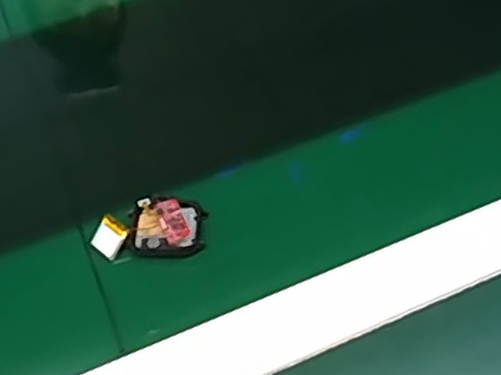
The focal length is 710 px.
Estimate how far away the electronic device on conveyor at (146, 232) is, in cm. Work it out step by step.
Edge pixels: (90, 239), (202, 232)
True span ≈ 6.8 cm
Span in pixels = √((202 − 90)² + (239 − 232)²) = 112 px
Depth = focal length × true span ÷ span in pixels = 710 × 6.8 ÷ 112 = 43.1 cm
